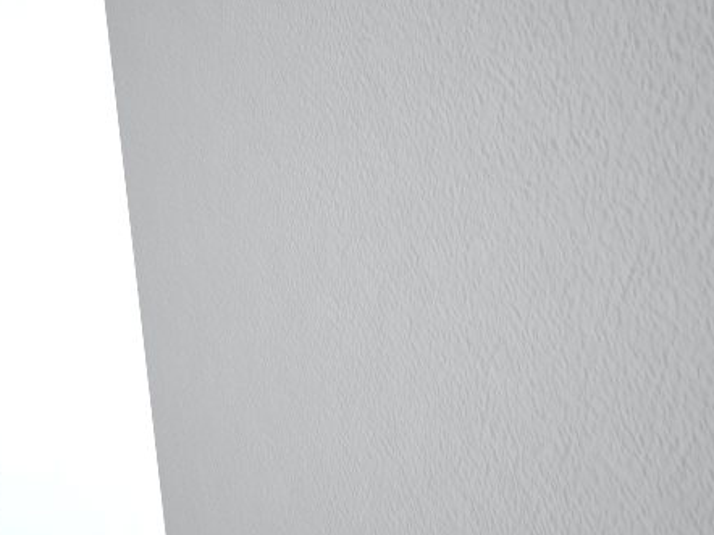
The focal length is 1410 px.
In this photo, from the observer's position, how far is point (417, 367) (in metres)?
0.32

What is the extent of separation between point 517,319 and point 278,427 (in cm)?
18

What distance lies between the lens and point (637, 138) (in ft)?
0.71

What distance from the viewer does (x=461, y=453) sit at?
1.00 ft

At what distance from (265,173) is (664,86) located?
0.21 meters

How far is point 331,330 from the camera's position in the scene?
0.37 metres

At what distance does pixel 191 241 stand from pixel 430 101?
0.75 feet

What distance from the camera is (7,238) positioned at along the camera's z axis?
148cm

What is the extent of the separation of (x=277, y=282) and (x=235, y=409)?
83 millimetres

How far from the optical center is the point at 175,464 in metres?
0.58

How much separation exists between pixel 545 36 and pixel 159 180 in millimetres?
319

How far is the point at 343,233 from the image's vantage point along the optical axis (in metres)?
0.35

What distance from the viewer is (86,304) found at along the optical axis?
152cm

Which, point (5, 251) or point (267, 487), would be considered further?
point (5, 251)

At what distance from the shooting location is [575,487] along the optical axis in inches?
10.2

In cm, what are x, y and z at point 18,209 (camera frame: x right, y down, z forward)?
(-35, -6, 148)

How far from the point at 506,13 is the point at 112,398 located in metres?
1.34

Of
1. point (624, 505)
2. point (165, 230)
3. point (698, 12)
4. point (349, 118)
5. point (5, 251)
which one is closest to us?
point (698, 12)

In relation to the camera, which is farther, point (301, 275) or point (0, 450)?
point (0, 450)

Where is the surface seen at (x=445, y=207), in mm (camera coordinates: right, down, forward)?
(18, -12, 289)

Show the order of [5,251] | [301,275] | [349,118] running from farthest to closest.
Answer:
[5,251] > [301,275] > [349,118]

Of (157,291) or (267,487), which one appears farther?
(157,291)

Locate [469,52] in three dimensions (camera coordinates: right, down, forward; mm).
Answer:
(21, -39, 264)
